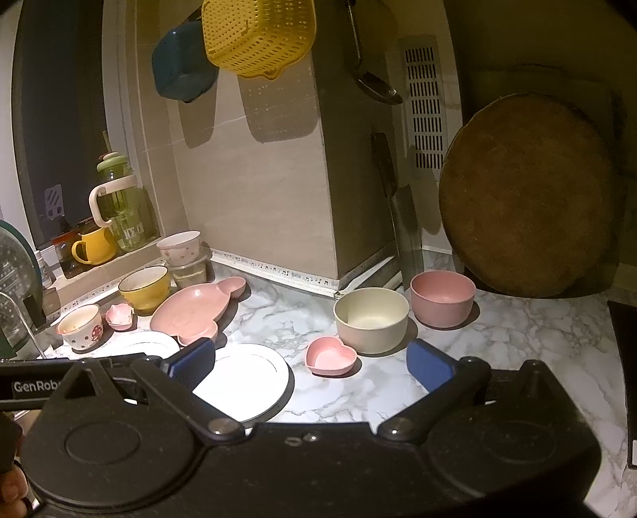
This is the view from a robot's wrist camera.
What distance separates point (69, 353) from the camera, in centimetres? 47.7 centimetres or so.
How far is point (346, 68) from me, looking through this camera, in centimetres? About 39.5 centimetres.
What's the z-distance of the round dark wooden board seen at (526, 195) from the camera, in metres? That's 0.403 metres.
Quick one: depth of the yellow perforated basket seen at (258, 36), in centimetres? Approximately 29.1 centimetres.
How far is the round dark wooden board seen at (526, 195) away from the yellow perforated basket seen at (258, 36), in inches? Best guess: 19.1 inches.
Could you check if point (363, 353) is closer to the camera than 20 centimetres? No.
